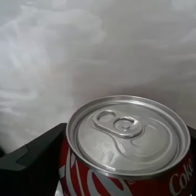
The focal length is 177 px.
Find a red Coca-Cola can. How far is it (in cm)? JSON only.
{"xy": [128, 144], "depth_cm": 7.7}
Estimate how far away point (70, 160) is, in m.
0.07
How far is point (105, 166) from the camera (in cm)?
6.7
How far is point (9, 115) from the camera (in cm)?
13.4
